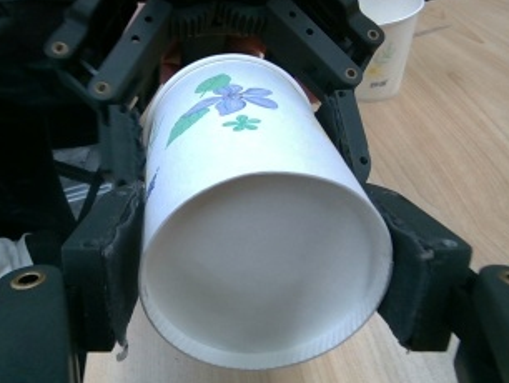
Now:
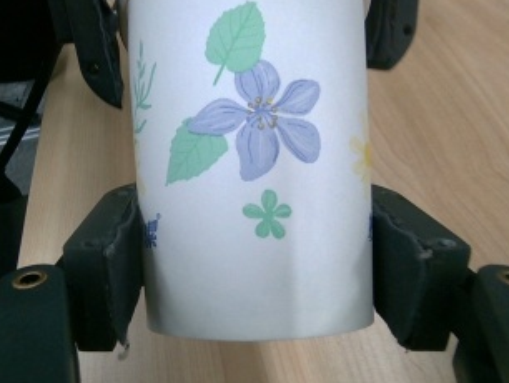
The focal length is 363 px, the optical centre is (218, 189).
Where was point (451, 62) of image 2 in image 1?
[474, 111]
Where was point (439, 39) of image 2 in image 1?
[462, 91]
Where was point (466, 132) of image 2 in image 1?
[491, 174]
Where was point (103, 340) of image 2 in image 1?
on the gripper
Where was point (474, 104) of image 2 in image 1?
[498, 148]
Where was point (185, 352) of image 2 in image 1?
[234, 374]
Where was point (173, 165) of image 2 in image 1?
moved
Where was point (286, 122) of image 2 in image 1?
moved
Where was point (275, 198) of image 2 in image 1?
moved
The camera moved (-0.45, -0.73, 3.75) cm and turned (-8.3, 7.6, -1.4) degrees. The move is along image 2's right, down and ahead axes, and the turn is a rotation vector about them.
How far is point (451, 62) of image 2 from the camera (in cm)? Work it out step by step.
In image 1: (474, 111)
Lens distortion: small
Without the rotation = (474, 111) rotated by (8.3, -7.6, 1.4) degrees = (418, 68)
Shift in x = 418 - 451 = -33 px
Pixels from centre = 418 - 218 = 200 px
Depth = (focal length × move right - pixels from centre × move ahead) / shift = (363 × (-0.45) - 200 × 3.75) / (-33) = (-163.35 - 750) / (-33) = -913.35 / (-33) = 27.7 cm
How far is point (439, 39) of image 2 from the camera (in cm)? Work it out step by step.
In image 1: (462, 91)
Lens distortion: small
Without the rotation = (462, 91) rotated by (8.3, -7.6, 1.4) degrees = (410, 47)
Shift in x = 410 - 439 = -29 px
Pixels from centre = 410 - 218 = 192 px
Depth = (focal length × move right - pixels from centre × move ahead) / shift = (363 × (-0.45) - 192 × 3.75) / (-29) = (-163.35 - 720) / (-29) = -883.35 / (-29) = 30.5 cm
